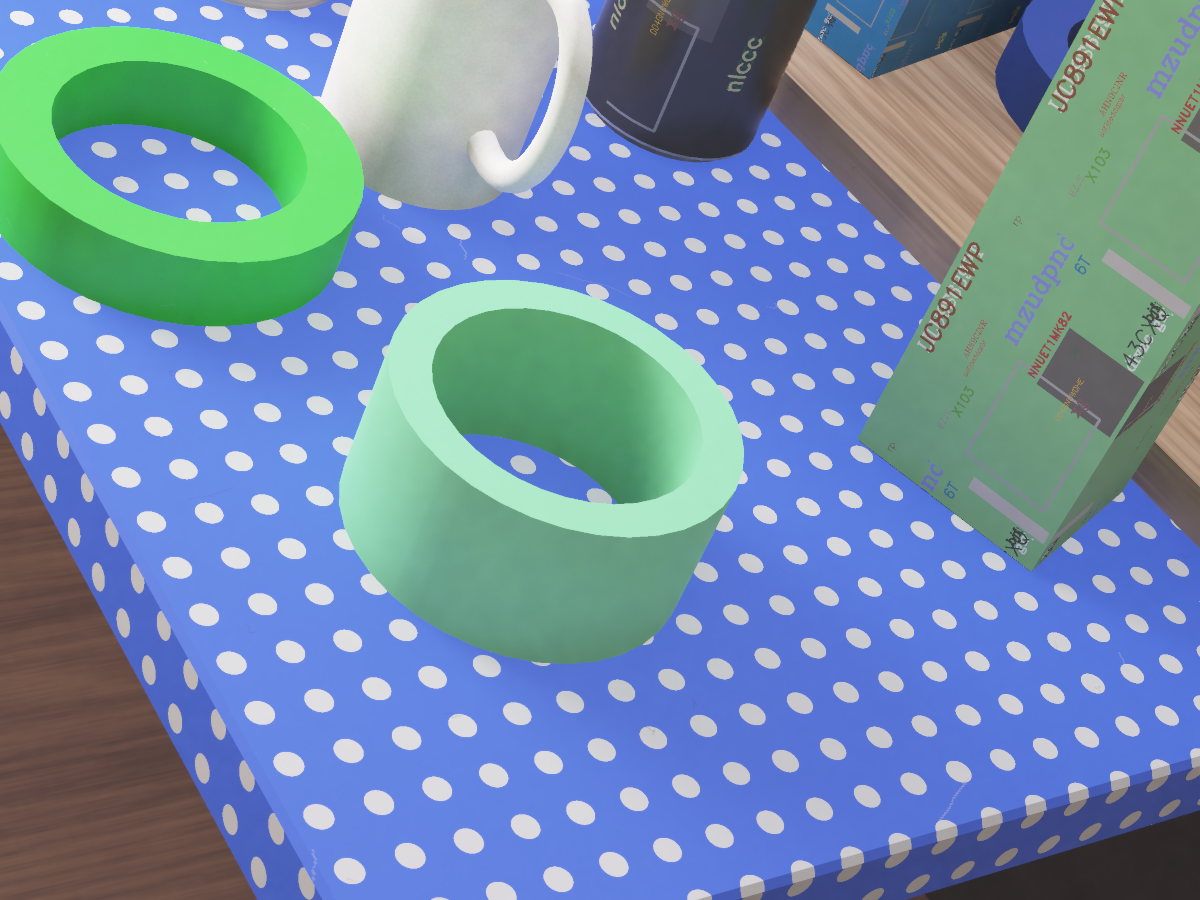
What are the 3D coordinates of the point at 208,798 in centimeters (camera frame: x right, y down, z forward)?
(-9.7, 8.6, 63.9)

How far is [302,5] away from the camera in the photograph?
0.870 meters

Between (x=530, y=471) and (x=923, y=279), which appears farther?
(x=923, y=279)

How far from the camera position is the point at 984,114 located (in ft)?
3.098

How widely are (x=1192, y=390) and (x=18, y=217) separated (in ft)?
1.264

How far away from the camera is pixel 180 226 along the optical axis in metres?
0.722

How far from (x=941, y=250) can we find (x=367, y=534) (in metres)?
0.281

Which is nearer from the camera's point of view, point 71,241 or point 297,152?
point 71,241

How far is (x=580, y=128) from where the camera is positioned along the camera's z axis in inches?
34.47

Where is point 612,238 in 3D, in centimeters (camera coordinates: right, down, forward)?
(0.4, -6.8, 83.3)

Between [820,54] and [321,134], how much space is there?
23.3cm

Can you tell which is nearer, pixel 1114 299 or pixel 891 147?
pixel 1114 299

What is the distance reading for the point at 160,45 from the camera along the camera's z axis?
0.784m

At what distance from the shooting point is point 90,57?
0.767 metres

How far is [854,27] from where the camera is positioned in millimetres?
930

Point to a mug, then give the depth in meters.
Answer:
[458,94], 0.783 meters

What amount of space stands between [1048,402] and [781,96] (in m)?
0.215

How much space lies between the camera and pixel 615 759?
0.660 meters
